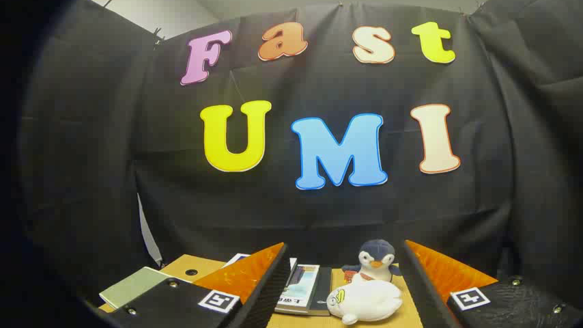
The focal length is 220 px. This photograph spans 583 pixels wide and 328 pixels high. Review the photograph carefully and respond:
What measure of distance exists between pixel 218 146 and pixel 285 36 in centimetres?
64.8

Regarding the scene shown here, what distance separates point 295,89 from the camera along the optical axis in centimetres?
87.0

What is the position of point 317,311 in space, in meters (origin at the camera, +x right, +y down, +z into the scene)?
(0.039, 0.454, 0.480)

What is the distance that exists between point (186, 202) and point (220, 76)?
69.2 cm

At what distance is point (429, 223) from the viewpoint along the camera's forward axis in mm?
707

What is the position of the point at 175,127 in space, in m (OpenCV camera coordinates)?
(-0.600, -0.199, 1.021)

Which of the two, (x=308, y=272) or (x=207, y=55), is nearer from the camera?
(x=308, y=272)

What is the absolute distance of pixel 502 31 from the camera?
462 millimetres

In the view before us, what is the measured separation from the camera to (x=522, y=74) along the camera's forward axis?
1.438 ft

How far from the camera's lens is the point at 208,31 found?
1.017m

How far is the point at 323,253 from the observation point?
830mm

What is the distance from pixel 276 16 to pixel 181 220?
124.7 cm

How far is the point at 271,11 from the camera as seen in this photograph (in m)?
0.923

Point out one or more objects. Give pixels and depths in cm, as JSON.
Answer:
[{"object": "plush toys", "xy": [366, 301], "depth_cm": 41.8}]

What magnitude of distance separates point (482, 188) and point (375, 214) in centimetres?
44.6

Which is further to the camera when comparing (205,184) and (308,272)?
(205,184)

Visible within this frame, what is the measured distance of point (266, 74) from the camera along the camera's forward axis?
0.904 metres

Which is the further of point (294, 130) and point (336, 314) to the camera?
point (294, 130)
